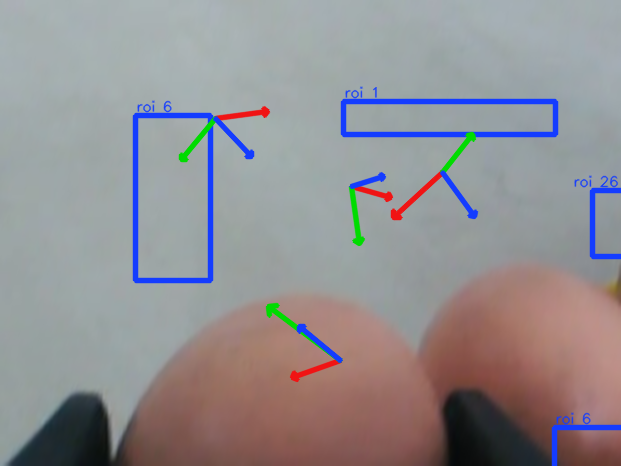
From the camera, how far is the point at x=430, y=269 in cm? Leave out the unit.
25.4
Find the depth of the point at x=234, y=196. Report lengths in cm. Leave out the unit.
28.3
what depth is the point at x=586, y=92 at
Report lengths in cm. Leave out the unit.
32.1
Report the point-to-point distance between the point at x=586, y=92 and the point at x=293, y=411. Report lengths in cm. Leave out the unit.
25.5
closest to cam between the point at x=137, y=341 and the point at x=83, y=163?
point at x=137, y=341
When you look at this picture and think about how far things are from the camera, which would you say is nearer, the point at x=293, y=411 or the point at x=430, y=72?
point at x=293, y=411
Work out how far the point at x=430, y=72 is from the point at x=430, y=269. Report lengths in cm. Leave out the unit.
10.9
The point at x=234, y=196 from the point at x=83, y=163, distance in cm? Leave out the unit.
5.7
